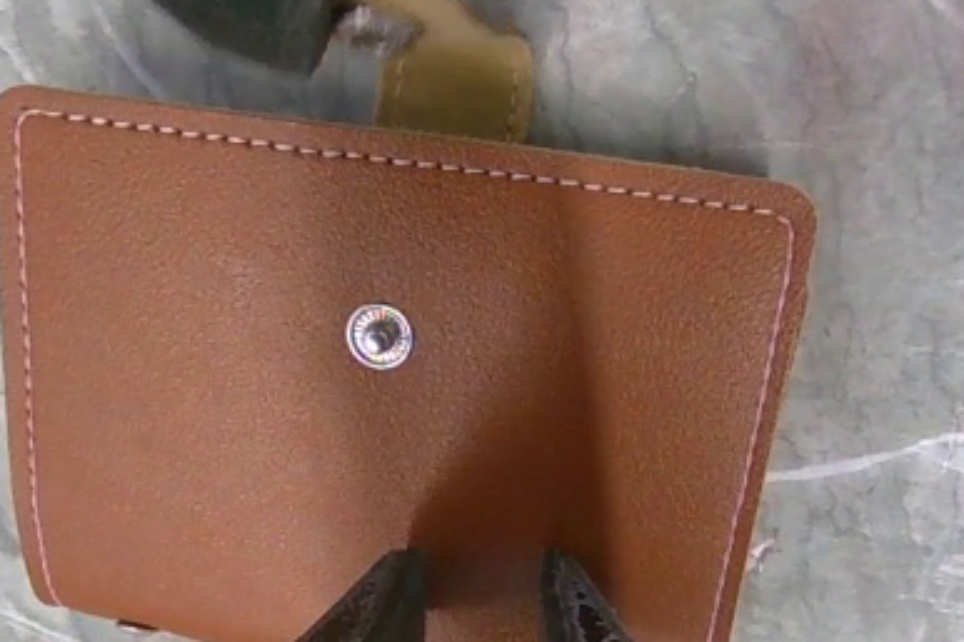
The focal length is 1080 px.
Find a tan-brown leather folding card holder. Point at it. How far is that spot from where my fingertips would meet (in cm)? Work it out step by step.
Where the fingertips would meet: pixel (479, 575), depth ~ 14.9 cm
Tan-brown leather folding card holder: pixel (375, 340), depth ~ 14.0 cm
Ahead = object depth - fingertip depth = 14.0 - 14.9 = -0.9 cm
Right of the fingertips ~ -1.3 cm
Down from the fingertips ~ -3.1 cm
Total distance = sqrt(ahead**2 + right**2 + down**2) = sqrt((-0.9)**2 + (-1.3)**2 + (-3.1)**2) = 3.5 cm
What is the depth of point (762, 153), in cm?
14.3
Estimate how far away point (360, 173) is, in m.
0.133
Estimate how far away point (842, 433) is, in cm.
15.1
